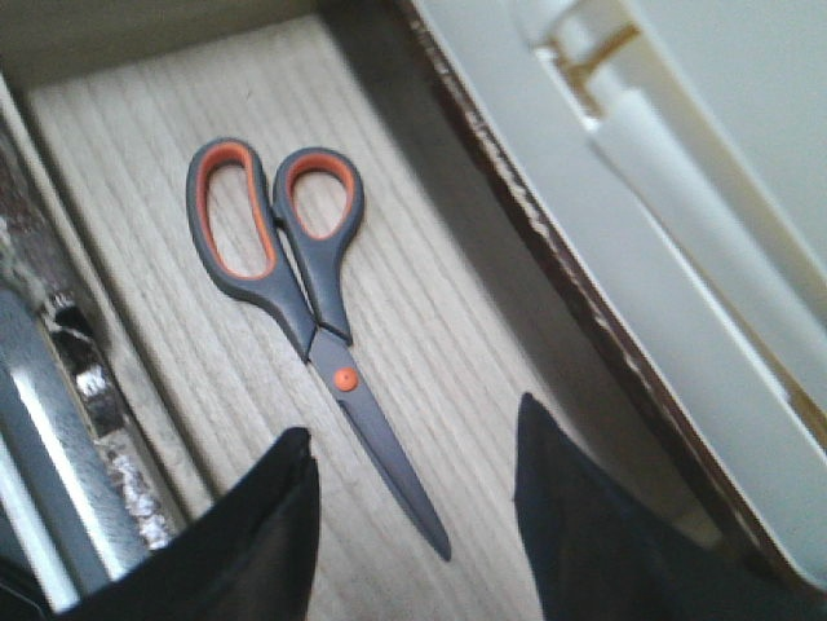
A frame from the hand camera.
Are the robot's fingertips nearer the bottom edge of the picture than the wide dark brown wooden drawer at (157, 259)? yes
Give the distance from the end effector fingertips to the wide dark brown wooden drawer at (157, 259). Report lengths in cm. 18.7 cm
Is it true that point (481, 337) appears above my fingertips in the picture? yes
